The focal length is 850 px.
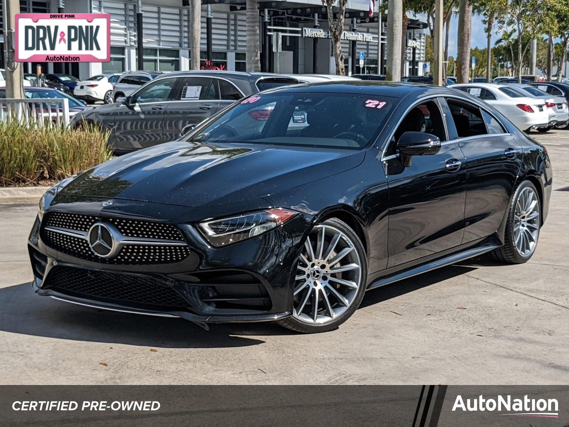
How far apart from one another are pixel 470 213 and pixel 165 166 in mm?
2482

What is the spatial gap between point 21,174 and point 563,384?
8.16m

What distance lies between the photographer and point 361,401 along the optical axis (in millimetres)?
4082

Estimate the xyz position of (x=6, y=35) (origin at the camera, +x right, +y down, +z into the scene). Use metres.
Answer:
(-4.27, -2.74, 13.04)

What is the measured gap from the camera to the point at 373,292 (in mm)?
6355

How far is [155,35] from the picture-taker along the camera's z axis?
51.4 meters

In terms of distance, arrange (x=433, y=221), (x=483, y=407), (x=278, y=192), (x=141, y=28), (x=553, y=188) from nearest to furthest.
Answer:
(x=483, y=407) < (x=278, y=192) < (x=433, y=221) < (x=553, y=188) < (x=141, y=28)

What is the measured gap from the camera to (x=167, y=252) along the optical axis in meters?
4.71

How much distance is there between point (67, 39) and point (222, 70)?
2518 millimetres

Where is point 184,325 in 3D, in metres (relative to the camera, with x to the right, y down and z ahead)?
(-0.63, 0.70, 5.31)

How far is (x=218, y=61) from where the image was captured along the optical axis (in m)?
55.5

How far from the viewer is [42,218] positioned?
5242 mm

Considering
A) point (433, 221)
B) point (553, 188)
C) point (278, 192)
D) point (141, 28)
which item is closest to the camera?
point (278, 192)

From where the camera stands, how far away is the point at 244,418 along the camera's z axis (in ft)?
12.6

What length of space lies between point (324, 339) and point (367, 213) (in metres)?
0.85

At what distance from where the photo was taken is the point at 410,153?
5762mm

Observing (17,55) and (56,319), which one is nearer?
(56,319)

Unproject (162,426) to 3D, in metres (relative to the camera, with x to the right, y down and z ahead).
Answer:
(-0.53, 0.93, 3.71)

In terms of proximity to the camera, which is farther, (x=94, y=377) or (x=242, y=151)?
(x=242, y=151)

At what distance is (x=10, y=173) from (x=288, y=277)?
22.8 feet

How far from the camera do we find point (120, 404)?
13.1 feet

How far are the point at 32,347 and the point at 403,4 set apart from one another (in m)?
39.7
